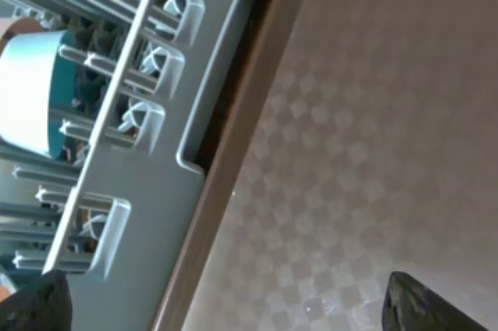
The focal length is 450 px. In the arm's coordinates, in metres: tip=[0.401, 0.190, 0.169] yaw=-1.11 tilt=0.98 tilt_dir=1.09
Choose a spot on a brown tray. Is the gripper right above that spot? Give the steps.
Brown tray: at (445, 148)
Spot straight below the gripper: (459, 300)
Error right in the image ≈ 0.004 m
Error up in the image ≈ 0.077 m
Image right, in the arm's axes = (cos(yaw), sin(yaw)) = (cos(-1.11), sin(-1.11)) = (0.445, -0.896)
Image up, in the arm's axes = (-sin(yaw), cos(yaw)) = (0.896, 0.445)
Move = error right × image right + error up × image up = 0.004 × (0.445, -0.896) + 0.077 × (0.896, 0.445) = (0.071, 0.031) m
New position = tip + move = (0.401, 0.190) + (0.071, 0.031) = (0.472, 0.221) m
Distance to move = √(0.071² + 0.031²) = 0.077 m
Lined up (within 0.02 m)? 0.077 ≥ 0.02, so no
